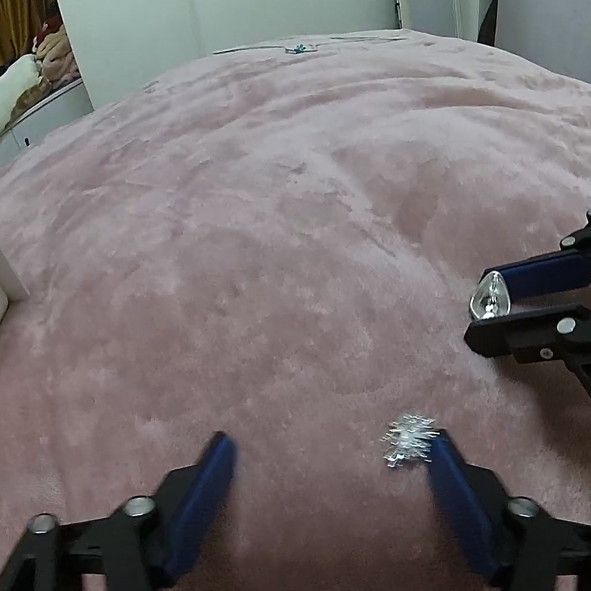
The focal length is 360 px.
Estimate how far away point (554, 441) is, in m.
0.111
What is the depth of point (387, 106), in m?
0.257
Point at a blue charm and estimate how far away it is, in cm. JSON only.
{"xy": [297, 49], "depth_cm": 36.5}
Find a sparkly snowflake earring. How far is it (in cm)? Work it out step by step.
Location: (408, 441)
Edge pixels: (386, 444), (437, 431)
Apparent size = sqrt((437 - 386)^2 + (444 - 431)^2) = 53 px
Real size ≈ 1.8 cm
Depth = focal length * real size / apparent size = 360 * 1.8 / 53 = 12.2 cm
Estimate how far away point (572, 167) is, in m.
0.193
